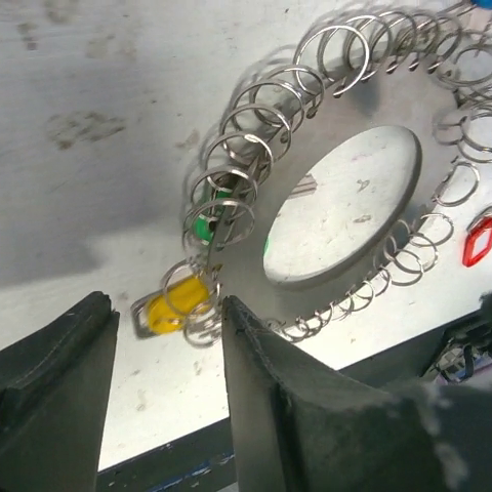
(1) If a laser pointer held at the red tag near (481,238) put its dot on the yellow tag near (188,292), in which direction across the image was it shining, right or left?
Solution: left
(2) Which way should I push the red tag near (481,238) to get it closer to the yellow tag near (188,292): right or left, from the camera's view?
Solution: left
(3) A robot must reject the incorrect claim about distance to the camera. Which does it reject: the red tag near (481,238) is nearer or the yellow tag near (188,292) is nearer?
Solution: the red tag is nearer
